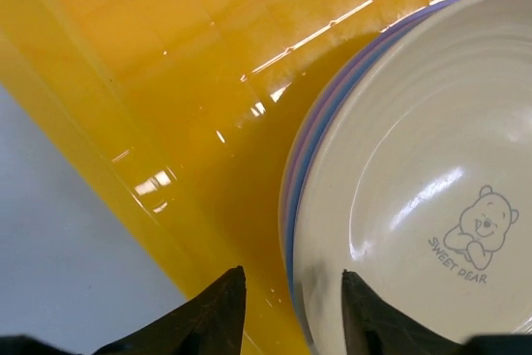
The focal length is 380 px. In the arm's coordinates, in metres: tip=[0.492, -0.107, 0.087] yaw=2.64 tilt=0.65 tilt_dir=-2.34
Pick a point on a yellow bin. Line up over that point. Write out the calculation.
Yellow bin: pixel (175, 101)
Going straight down, the gripper lands at: (296, 278)
Error right in the picture ≈ -0.047 m
Error up in the picture ≈ 0.071 m
Picture right, in the arm's axes = (cos(yaw), sin(yaw)) = (cos(2.64), sin(2.64)) = (-0.877, 0.481)
Picture up, in the arm's axes = (-sin(yaw), cos(yaw)) = (-0.481, -0.877)
Move = error right × picture right + error up × picture up = -0.047 × (-0.877, 0.481) + 0.071 × (-0.481, -0.877) = (0.007, -0.085) m
Target = tip + move = (0.492, -0.107) + (0.007, -0.085) = (0.499, -0.192) m
Distance to move = √(0.007² + (-0.085)²) = 0.085 m
Lined up before moving (within 0.02 m)? 0.085 ≥ 0.02, so no
